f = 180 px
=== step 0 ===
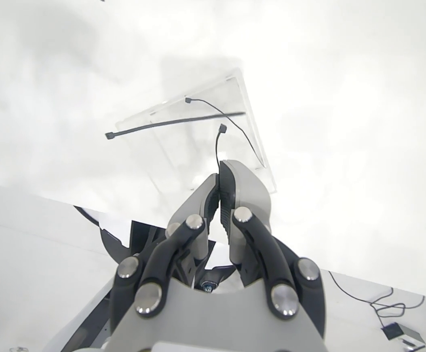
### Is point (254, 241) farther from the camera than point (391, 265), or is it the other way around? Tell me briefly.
Point (391, 265), it's more distant.

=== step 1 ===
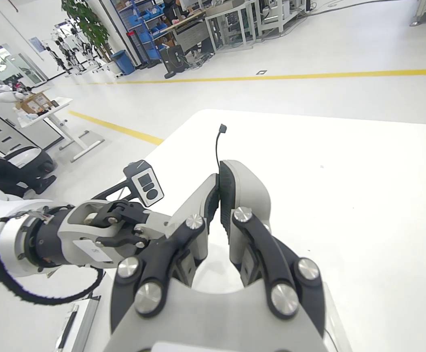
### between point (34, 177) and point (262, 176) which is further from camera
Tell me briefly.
Point (34, 177) is farther.

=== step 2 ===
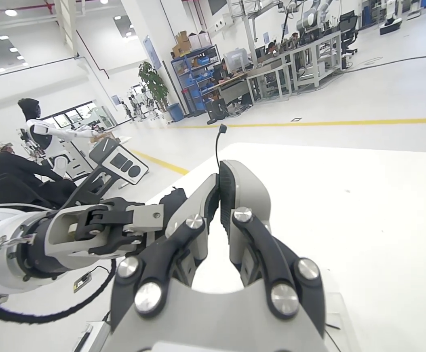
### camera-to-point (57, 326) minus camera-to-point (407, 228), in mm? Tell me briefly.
Point (57, 326) is farther by 924 mm.

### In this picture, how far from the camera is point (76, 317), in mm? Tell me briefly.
1191 mm or so.

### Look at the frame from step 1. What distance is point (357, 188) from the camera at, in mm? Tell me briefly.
320 mm.

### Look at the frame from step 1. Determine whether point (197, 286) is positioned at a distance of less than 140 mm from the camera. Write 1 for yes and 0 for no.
0

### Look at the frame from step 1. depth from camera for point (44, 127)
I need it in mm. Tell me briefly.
Point (44, 127) sits about 2849 mm away.

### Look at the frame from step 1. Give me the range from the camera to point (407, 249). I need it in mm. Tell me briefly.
It's 244 mm away.

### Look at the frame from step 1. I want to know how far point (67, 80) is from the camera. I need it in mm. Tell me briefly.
Close to 5344 mm.

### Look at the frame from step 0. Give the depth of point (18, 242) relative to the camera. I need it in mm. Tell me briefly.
Around 1376 mm.

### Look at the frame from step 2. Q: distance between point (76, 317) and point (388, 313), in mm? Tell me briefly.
Close to 1616 mm.

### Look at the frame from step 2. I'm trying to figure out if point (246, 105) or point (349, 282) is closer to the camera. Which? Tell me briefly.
Pretty sure it's point (349, 282).

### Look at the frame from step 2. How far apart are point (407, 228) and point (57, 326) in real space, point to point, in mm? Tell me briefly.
Roughly 1784 mm in a straight line.

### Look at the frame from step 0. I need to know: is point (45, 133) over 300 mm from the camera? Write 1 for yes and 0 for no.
0

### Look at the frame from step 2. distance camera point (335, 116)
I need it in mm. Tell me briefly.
Point (335, 116) sits about 2245 mm away.

